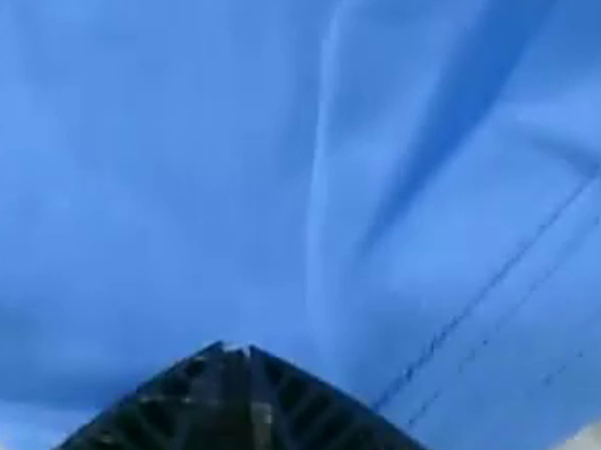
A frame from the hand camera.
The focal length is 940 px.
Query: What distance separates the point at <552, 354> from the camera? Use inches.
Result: 6.7
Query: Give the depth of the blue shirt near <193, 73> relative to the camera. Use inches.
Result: 6.2
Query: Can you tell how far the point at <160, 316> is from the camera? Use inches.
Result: 6.7
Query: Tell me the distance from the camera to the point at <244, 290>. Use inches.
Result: 6.7
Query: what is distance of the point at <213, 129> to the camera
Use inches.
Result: 6.3
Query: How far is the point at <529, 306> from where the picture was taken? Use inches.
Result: 6.6
